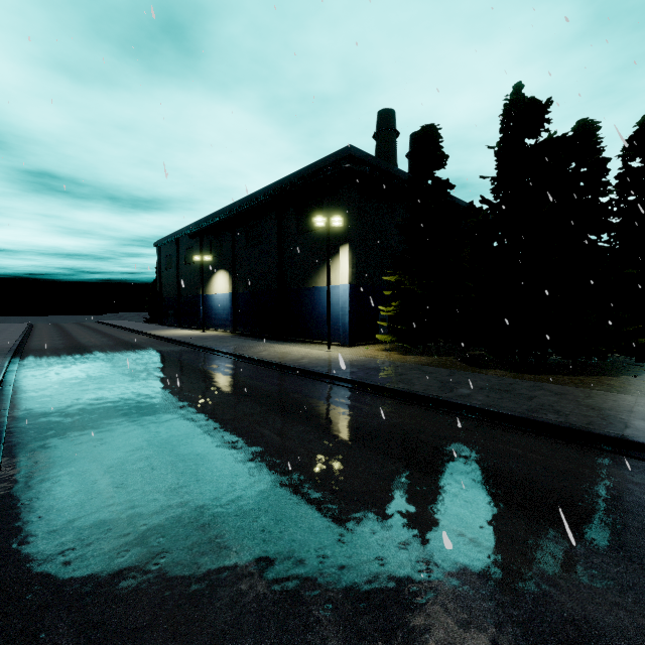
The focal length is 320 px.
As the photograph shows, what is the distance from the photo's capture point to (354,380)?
14023 millimetres

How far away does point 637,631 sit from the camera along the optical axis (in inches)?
136

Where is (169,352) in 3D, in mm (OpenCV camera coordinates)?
(-11777, 2293, 24875)

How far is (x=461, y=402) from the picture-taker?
10664mm

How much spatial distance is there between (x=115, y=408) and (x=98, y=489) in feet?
18.7

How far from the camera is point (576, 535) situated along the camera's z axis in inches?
192

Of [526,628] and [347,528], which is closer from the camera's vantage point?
[526,628]

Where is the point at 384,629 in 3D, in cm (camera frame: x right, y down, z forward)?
(67, 331, 348)

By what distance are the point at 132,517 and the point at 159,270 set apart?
65602mm

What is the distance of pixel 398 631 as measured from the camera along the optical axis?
3457mm

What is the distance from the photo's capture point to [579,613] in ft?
12.0

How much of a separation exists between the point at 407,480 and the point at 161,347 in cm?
2665

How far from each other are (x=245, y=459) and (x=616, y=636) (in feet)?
20.7

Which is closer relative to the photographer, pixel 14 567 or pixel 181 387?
pixel 14 567

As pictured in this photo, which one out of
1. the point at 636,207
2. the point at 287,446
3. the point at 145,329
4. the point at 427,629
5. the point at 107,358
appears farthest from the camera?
the point at 145,329

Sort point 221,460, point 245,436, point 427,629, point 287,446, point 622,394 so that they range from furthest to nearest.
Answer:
point 622,394 → point 245,436 → point 287,446 → point 221,460 → point 427,629

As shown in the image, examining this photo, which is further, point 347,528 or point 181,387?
point 181,387

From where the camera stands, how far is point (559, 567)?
4.29 metres

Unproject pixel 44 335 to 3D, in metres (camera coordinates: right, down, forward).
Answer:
(-34.81, 1.58, 40.44)

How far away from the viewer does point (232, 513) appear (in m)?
5.45

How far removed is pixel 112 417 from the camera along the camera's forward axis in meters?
10.2

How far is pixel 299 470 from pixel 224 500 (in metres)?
1.67

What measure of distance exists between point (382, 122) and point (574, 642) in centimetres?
4724
